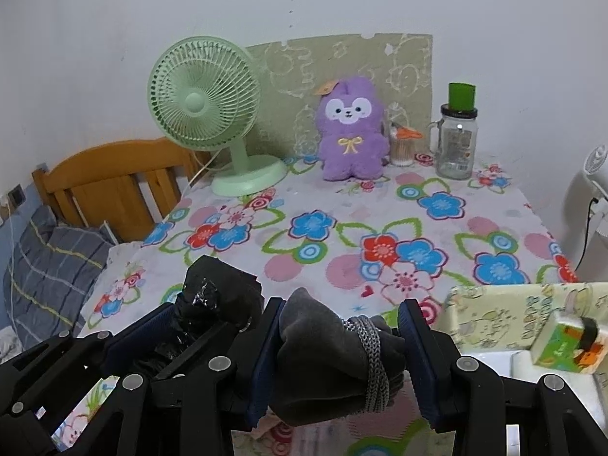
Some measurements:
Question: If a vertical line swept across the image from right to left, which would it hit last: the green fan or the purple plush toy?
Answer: The green fan.

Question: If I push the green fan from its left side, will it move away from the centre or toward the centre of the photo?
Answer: Toward the centre.

